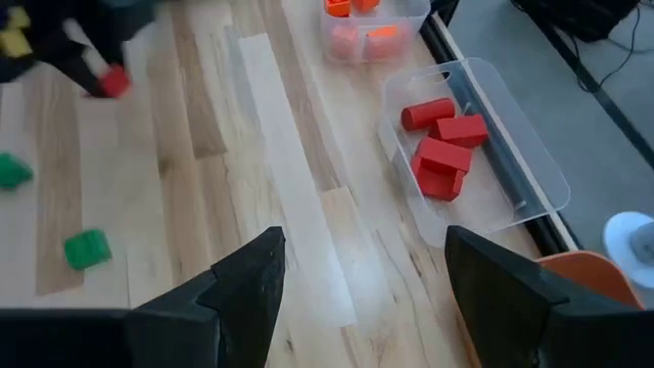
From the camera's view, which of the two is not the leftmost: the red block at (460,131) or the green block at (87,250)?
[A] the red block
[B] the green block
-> A
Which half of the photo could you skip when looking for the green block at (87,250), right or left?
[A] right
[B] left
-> A
